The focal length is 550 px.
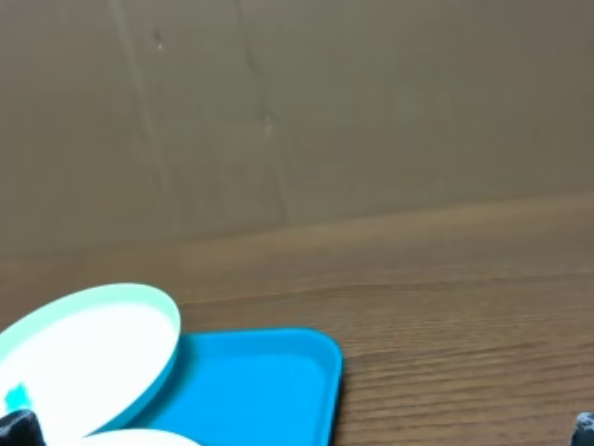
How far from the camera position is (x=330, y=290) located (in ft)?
1.589

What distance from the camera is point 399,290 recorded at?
46.1 centimetres

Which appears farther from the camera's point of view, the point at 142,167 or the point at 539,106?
the point at 142,167

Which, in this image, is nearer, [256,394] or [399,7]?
[256,394]

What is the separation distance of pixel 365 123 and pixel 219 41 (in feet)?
0.591

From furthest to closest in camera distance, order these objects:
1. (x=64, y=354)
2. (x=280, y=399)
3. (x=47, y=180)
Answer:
1. (x=47, y=180)
2. (x=64, y=354)
3. (x=280, y=399)

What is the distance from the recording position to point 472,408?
0.326 m

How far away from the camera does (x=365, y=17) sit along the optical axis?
55.1 centimetres

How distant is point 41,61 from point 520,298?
579 mm

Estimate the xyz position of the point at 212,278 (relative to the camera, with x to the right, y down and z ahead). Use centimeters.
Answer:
(-8.5, 5.7, 55.5)

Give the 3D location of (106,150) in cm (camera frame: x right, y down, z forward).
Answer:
(-23.2, -8.8, 67.1)

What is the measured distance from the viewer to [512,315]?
397 mm

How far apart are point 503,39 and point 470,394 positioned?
1.168 feet

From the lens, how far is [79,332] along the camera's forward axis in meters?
0.489

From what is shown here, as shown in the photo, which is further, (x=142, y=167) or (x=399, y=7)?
(x=142, y=167)

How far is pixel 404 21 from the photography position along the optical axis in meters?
0.544

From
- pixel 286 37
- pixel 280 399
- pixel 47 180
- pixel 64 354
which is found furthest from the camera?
pixel 47 180

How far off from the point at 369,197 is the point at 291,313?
0.208m

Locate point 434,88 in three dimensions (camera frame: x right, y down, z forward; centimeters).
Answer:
(14.2, -13.7, 56.2)

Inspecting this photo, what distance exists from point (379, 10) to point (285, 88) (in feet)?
0.410

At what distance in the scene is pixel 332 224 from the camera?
1.994ft

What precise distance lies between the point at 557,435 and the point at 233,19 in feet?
1.593

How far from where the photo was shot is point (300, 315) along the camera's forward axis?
18.05 inches
